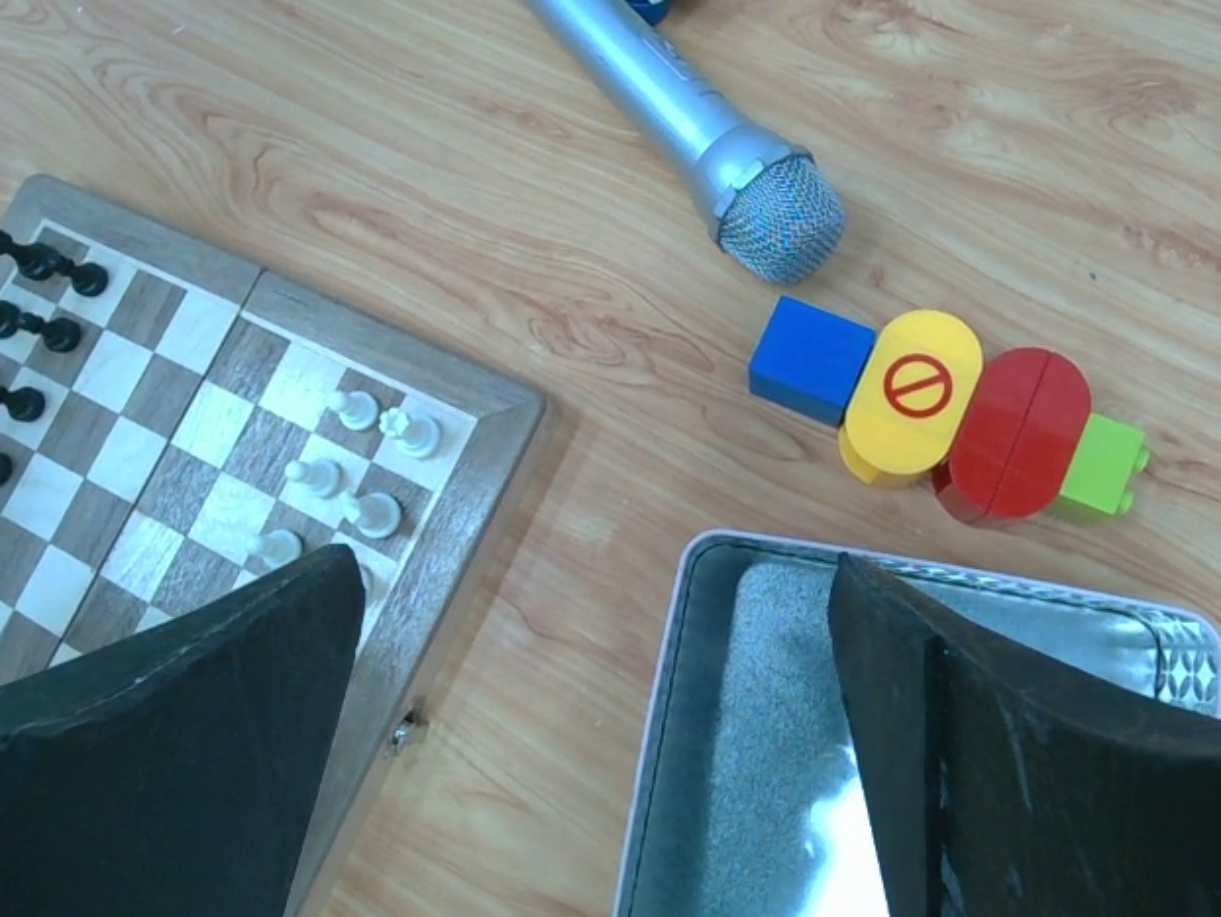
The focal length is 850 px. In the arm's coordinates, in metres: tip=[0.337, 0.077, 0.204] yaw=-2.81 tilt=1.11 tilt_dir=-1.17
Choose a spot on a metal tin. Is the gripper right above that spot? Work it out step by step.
Metal tin: pixel (746, 845)
Spot straight below the gripper: (668, 613)
Offset right in the image ~ 0.024 m
Offset up in the image ~ -0.082 m
Image right, in the arm's axes = (cos(yaw), sin(yaw)) = (cos(-2.81), sin(-2.81)) = (-0.946, -0.326)
Image up, in the arm's axes = (-sin(yaw), cos(yaw)) = (0.326, -0.946)
Move = offset right * image right + offset up * image up = 0.024 * (-0.946, -0.326) + (-0.082) * (0.326, -0.946) = (-0.049, 0.070) m
New position = tip + move = (0.337, 0.077) + (-0.049, 0.070) = (0.288, 0.147) m
Length of the move = sqrt((-0.049)**2 + 0.070**2) = 0.085 m
Lined up (within 0.02 m)? 0.085 >= 0.02, so no
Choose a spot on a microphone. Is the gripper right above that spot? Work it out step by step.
Microphone: pixel (764, 197)
Spot straight below the gripper: (668, 613)
Offset right in the image ~ 0.038 m
Offset up in the image ~ 0.151 m
Image right, in the arm's axes = (cos(yaw), sin(yaw)) = (cos(-2.81), sin(-2.81)) = (-0.946, -0.326)
Image up, in the arm's axes = (-sin(yaw), cos(yaw)) = (0.326, -0.946)
Move = offset right * image right + offset up * image up = 0.038 * (-0.946, -0.326) + 0.151 * (0.326, -0.946) = (0.013, -0.155) m
New position = tip + move = (0.337, 0.077) + (0.013, -0.155) = (0.350, -0.078) m
Length of the move = sqrt(0.013**2 + (-0.155)**2) = 0.156 m
Lined up (within 0.02 m)? 0.156 >= 0.02, so no
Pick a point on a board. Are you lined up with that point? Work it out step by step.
Board: pixel (214, 354)
Spot straight below the gripper: (668, 613)
Offset right in the image ~ -0.196 m
Offset up in the image ~ 0.113 m
Image right, in the arm's axes = (cos(yaw), sin(yaw)) = (cos(-2.81), sin(-2.81)) = (-0.946, -0.326)
Image up, in the arm's axes = (-sin(yaw), cos(yaw)) = (0.326, -0.946)
Move = offset right * image right + offset up * image up = -0.196 * (-0.946, -0.326) + 0.113 * (0.326, -0.946) = (0.222, -0.043) m
New position = tip + move = (0.337, 0.077) + (0.222, -0.043) = (0.559, 0.034) m
Length of the move = sqrt(0.222**2 + (-0.043)**2) = 0.226 m
Lined up (within 0.02 m)? 0.226 >= 0.02, so no
